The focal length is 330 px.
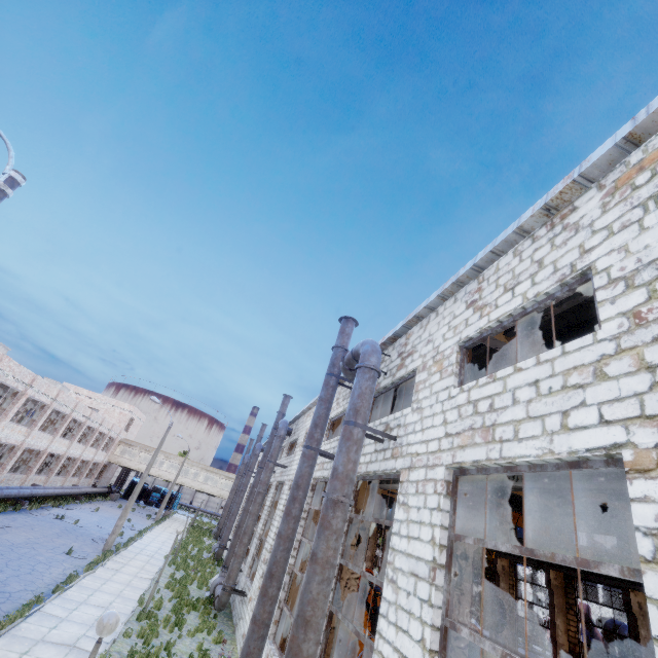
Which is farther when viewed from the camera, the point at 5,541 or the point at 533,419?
the point at 5,541

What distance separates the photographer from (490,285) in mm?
6688

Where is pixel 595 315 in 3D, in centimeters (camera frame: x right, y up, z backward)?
(618, 32, -762)

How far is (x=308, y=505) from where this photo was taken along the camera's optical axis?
13.1 m

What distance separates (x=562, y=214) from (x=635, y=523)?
4588 mm

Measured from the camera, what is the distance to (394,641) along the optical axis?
530 centimetres

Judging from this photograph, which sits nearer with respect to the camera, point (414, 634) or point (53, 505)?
point (414, 634)

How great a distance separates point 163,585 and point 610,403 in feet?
80.6

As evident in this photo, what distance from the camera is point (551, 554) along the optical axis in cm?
368

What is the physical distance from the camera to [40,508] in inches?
1115

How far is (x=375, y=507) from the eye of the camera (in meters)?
10.1

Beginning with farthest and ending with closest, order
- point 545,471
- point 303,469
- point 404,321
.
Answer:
point 303,469, point 404,321, point 545,471

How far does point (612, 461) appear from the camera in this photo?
348cm

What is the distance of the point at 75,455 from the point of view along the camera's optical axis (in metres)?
37.2

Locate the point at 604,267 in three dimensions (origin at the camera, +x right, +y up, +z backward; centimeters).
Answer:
(361, 80, -432)

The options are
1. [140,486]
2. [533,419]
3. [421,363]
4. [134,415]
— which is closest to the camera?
[533,419]

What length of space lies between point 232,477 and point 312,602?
2031 inches

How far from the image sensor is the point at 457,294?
312 inches

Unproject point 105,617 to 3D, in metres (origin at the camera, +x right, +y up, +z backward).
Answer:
(-3.45, -4.45, -5.08)

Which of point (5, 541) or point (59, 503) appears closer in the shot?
point (5, 541)

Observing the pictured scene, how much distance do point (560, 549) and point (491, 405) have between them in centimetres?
2249

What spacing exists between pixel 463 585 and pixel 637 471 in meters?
4.00

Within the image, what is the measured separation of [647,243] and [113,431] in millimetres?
55752
